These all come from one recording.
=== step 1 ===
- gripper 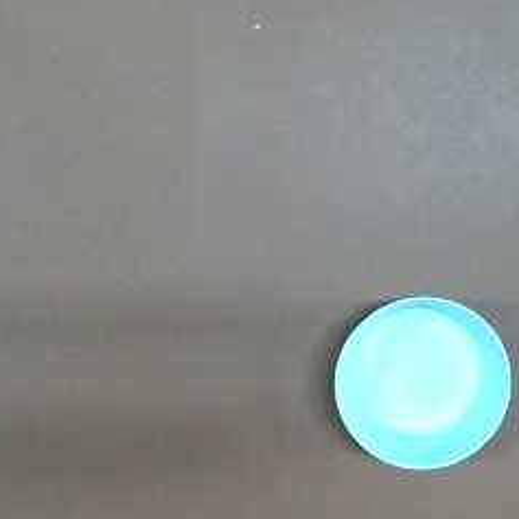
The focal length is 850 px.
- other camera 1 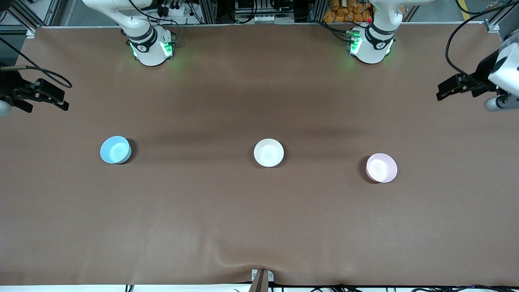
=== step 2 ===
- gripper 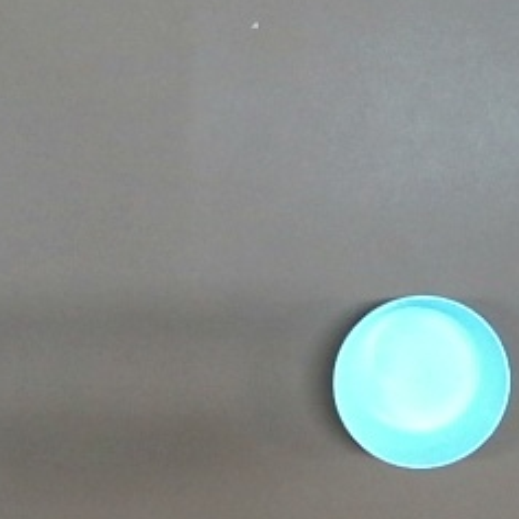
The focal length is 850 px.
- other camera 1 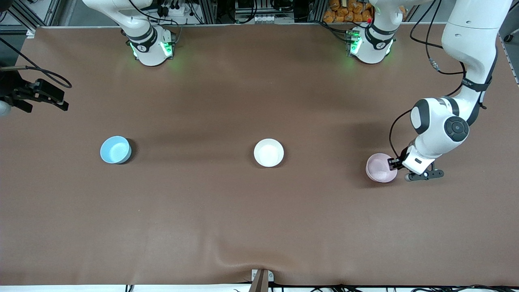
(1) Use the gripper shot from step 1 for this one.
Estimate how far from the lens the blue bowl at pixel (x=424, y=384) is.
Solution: Around 61.3 centimeters.
